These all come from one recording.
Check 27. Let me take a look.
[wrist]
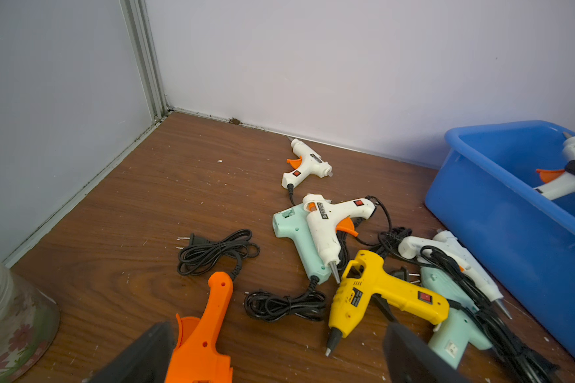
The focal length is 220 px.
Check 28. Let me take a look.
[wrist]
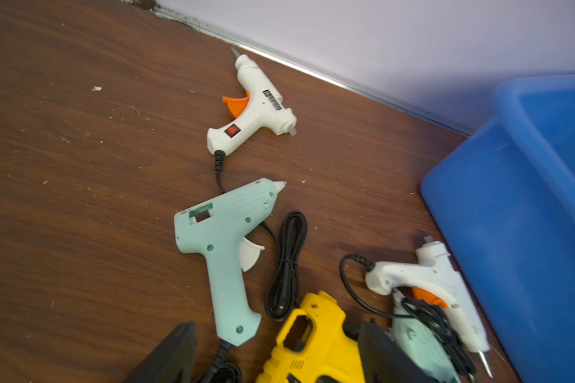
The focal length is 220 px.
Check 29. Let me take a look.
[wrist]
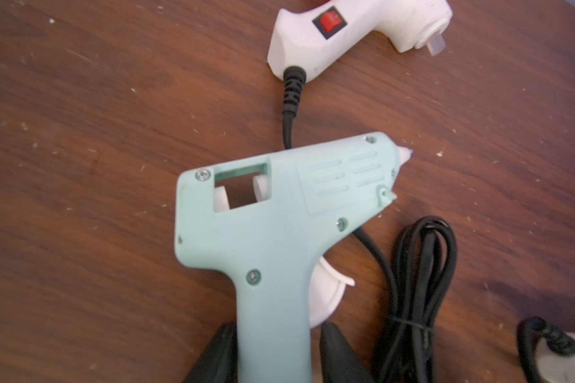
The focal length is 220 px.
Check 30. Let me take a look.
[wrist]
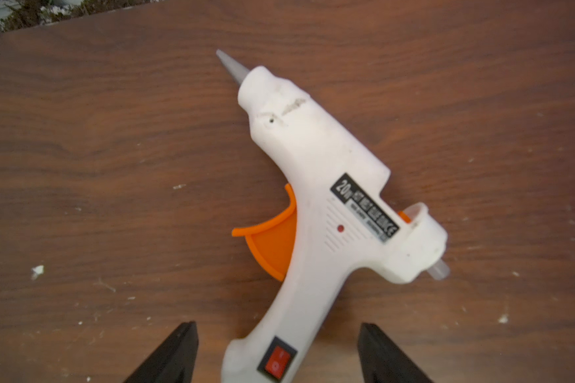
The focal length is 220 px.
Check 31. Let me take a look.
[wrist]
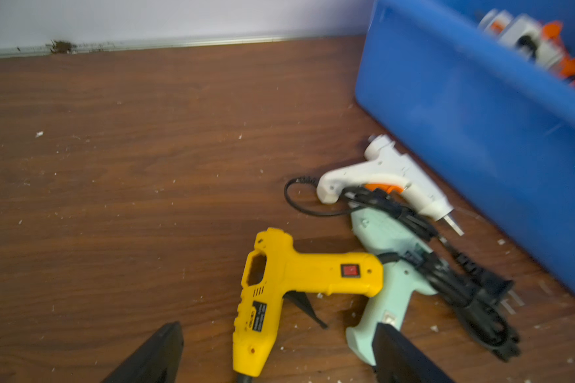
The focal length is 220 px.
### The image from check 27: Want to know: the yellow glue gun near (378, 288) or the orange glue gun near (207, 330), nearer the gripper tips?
the orange glue gun

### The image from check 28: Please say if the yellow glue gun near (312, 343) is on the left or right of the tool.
right

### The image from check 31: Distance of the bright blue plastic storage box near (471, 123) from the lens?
19.1 centimeters

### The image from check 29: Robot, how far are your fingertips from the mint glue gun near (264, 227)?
4.4 centimeters

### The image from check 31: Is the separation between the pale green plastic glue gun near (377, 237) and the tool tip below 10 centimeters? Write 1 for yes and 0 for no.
0

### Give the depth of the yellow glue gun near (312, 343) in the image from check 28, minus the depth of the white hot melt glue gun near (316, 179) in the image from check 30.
7.9 centimeters

